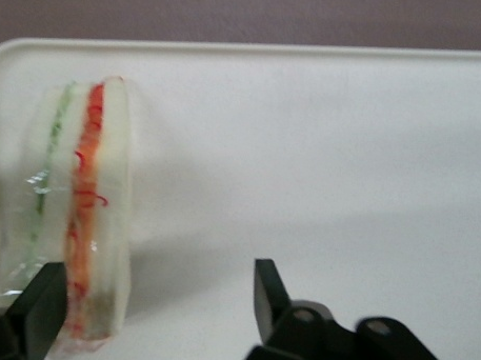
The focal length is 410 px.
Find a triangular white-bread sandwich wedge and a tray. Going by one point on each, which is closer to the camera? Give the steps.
Triangular white-bread sandwich wedge: at (69, 220), depth ≈ 19.1 cm
Tray: at (376, 171), depth ≈ 28.2 cm
Comparison: 19.1 < 28.2
Closer: triangular white-bread sandwich wedge
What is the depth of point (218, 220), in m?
0.27
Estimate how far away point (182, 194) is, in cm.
26.1
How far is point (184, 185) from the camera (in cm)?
26.1
